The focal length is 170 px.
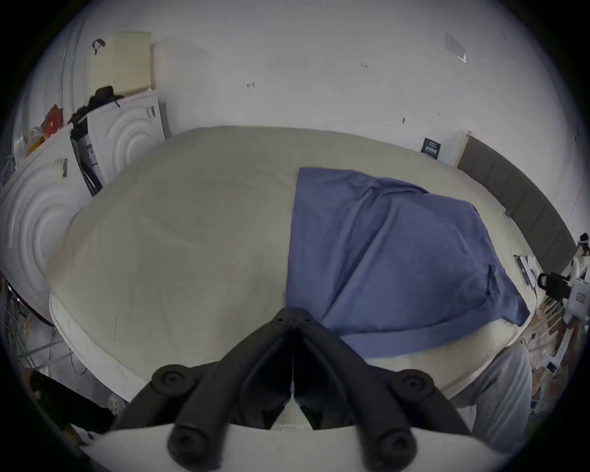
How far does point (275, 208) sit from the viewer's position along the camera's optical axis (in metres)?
0.317

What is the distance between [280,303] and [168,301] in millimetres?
154

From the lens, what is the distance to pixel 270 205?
32.4 centimetres

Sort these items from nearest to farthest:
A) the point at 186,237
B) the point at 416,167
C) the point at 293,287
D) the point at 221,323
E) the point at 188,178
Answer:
the point at 221,323, the point at 293,287, the point at 186,237, the point at 188,178, the point at 416,167

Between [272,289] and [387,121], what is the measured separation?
1.205 meters

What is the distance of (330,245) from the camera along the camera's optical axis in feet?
0.863

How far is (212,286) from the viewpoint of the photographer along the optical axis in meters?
0.207

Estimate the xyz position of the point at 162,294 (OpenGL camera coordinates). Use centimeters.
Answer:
(-18.6, -8.1, -18.8)

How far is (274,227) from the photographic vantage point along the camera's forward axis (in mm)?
284

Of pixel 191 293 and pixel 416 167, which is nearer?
pixel 191 293

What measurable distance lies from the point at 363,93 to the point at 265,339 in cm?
120.0

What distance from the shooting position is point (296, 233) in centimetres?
27.8

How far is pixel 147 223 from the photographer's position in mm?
271

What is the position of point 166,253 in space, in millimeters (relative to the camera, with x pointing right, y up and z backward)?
(-209, -28, -233)

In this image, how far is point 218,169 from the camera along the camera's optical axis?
0.428m

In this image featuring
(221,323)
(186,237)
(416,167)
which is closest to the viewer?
(221,323)

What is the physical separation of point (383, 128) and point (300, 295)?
1182 millimetres

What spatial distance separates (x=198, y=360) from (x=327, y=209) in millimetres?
309

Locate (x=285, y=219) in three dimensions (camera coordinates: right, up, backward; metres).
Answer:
(-0.017, 0.030, -0.299)

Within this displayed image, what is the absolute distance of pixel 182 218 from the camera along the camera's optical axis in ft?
0.941

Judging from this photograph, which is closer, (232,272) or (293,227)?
(232,272)

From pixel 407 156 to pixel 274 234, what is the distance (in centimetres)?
87.9

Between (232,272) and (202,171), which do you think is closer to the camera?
(232,272)
